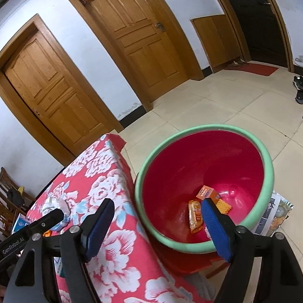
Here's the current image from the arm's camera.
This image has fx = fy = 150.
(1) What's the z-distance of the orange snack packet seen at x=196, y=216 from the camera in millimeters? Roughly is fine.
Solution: 372
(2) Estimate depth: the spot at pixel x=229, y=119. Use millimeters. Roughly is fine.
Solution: 1034
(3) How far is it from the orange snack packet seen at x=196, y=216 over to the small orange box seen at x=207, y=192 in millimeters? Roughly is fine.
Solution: 77
